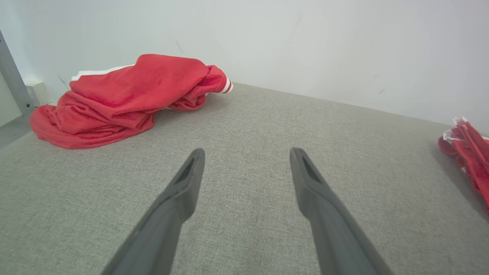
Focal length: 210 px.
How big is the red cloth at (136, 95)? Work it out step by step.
Real size: about 25.2 cm
Endpoints: (33, 131), (217, 68)
Apparent size = sqrt((217 - 33)^2 + (131 - 68)^2) = 194 px
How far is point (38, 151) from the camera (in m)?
0.240
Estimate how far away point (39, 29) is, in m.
0.645
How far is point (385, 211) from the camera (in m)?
0.213
